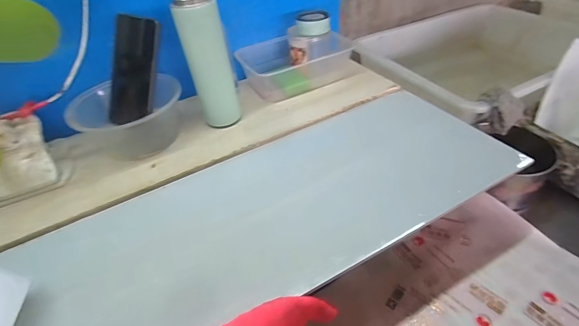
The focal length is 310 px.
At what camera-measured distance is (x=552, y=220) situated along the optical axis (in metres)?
0.506

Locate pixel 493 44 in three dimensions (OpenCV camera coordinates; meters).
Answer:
(0.536, -0.311, 0.823)

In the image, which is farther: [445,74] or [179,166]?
[445,74]

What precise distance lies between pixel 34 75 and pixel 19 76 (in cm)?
1.8

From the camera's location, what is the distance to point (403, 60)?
3.065ft

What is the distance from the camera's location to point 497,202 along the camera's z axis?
0.498 meters

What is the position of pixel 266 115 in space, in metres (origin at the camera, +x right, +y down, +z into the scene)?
(-0.041, -0.086, 0.562)

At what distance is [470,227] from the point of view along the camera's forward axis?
49.6cm

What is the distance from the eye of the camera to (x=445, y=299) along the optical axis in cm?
42.0

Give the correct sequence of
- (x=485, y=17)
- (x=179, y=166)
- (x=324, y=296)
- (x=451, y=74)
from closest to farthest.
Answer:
(x=324, y=296) → (x=179, y=166) → (x=485, y=17) → (x=451, y=74)

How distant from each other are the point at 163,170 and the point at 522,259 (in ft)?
1.769

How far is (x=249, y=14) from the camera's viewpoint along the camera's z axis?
59.3 cm

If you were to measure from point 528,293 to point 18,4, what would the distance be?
2.281 feet

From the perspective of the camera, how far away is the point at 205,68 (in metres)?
0.480

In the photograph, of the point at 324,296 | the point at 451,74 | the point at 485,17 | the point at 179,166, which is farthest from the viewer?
the point at 451,74

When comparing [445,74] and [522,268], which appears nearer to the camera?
[522,268]

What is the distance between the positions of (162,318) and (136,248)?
0.107m

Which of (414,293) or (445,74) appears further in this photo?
(445,74)

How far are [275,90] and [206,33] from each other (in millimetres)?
181

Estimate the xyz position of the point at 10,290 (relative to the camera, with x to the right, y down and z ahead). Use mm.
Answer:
(-268, 123, 301)

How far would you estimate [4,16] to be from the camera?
0.326m

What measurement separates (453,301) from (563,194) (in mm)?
298

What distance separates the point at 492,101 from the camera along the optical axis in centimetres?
51.4
